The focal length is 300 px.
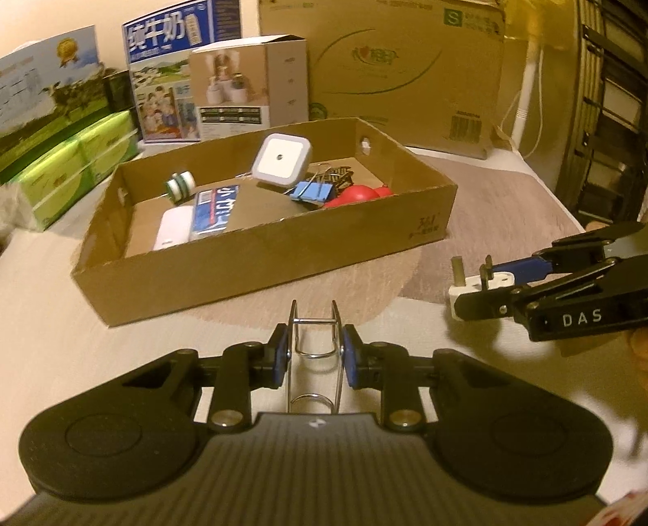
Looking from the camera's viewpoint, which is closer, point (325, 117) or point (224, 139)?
point (224, 139)

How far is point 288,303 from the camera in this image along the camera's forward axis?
0.24 metres

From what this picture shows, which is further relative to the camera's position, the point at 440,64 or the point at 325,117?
the point at 325,117

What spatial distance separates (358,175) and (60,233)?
1.436 ft

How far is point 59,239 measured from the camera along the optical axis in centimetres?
29.9

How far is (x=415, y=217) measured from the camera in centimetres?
26.1

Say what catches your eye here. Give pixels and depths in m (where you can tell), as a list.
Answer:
- white night light [281,160]: 0.347 m
- large cardboard box [407,68]: 0.390 m
- bent wire rack [315,337]
- shallow cardboard box [260,259]: 0.223 m

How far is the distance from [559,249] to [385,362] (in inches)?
7.22

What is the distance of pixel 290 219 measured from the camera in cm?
20.9

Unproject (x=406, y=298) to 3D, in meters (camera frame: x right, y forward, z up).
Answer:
(0.068, 0.245, -0.030)

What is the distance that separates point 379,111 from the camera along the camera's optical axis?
0.45 meters

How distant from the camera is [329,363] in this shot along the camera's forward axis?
20.2cm

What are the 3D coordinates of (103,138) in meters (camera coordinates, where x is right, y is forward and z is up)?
(-0.380, 0.392, 0.214)

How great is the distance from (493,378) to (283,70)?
421 mm

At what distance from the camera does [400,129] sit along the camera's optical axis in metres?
0.47

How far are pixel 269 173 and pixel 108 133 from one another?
1.111ft

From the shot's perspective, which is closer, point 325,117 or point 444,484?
point 444,484

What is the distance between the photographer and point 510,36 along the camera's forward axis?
563 mm
